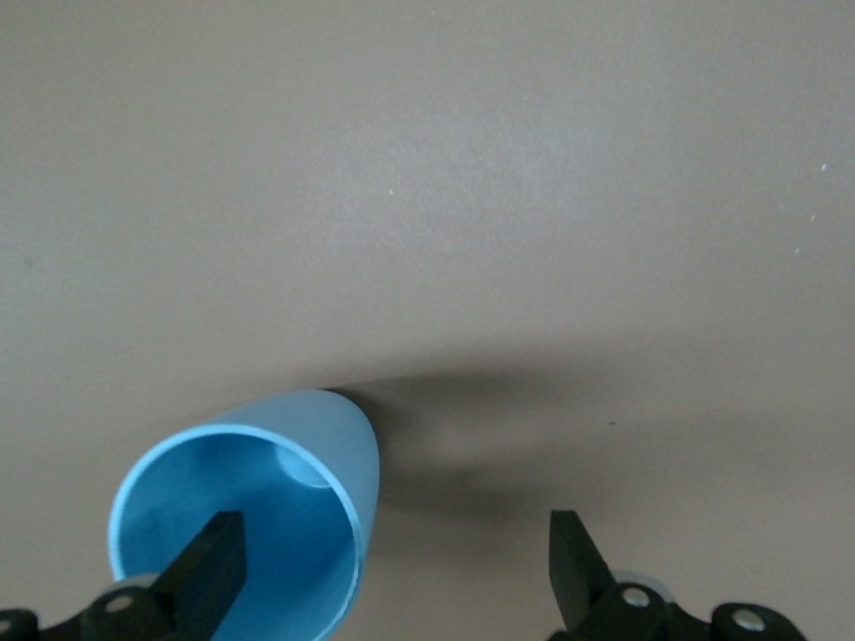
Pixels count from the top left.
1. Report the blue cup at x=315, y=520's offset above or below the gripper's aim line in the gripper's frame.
down 2.6 centimeters
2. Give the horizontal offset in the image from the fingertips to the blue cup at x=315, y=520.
left 3.9 centimeters
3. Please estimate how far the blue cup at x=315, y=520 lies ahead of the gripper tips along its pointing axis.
5.5 centimeters
